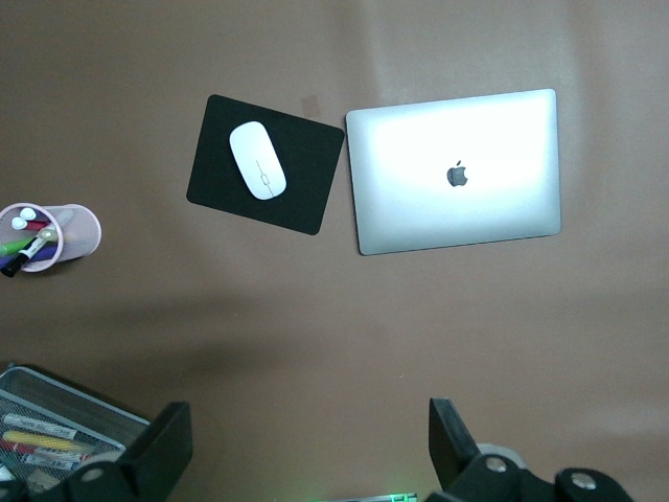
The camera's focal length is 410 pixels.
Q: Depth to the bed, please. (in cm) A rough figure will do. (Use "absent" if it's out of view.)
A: absent
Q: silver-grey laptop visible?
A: Yes
